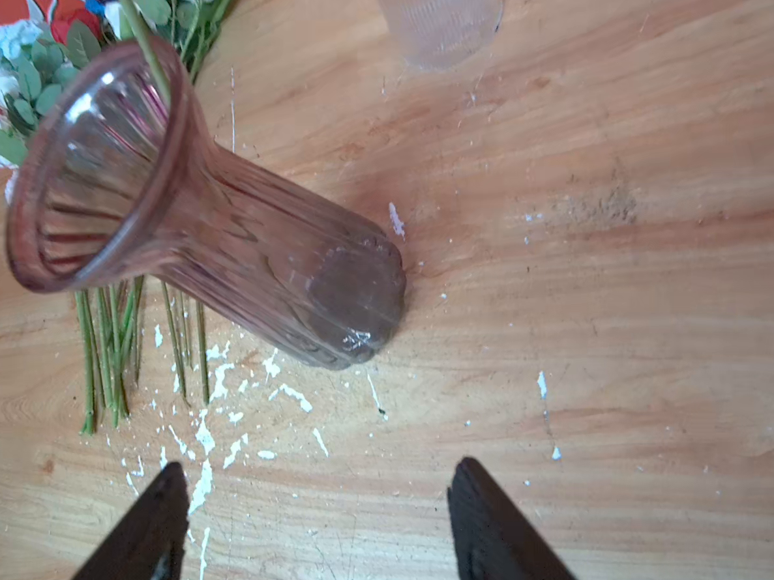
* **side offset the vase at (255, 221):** left by 3 cm
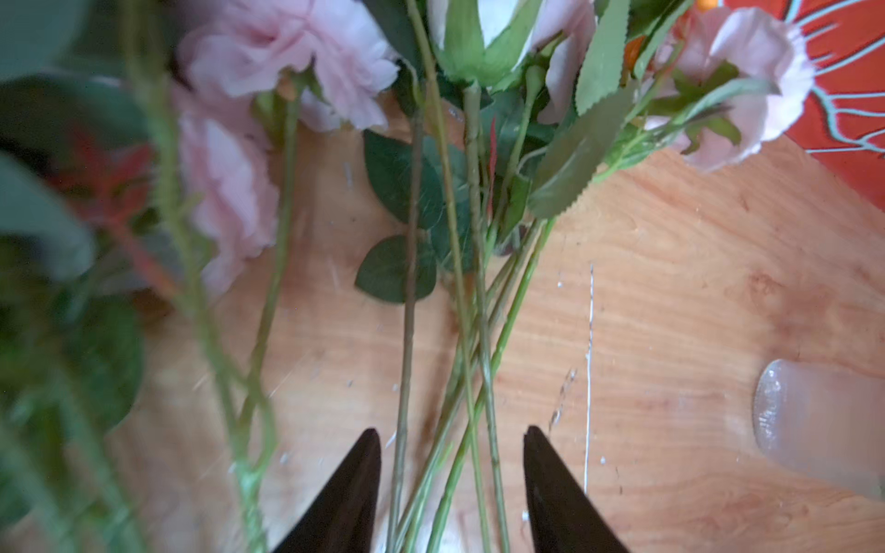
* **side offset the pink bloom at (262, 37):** left by 5 cm
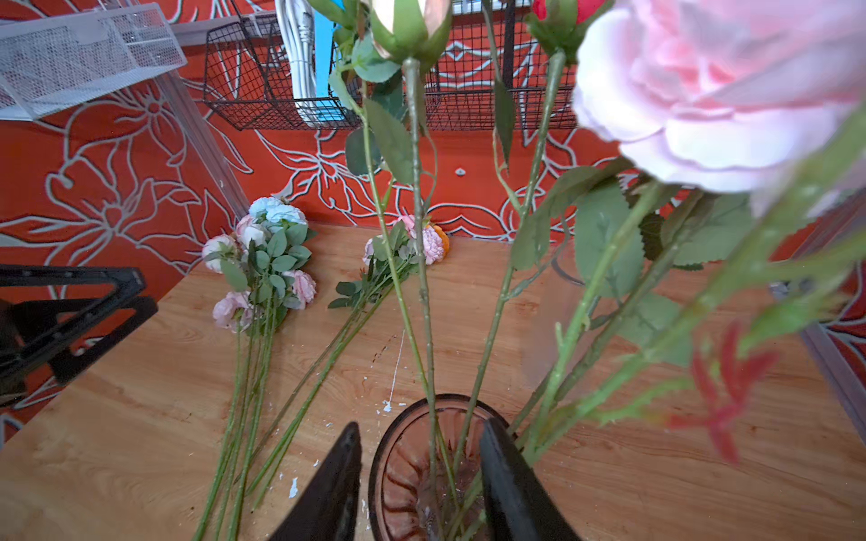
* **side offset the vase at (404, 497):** left by 1 cm
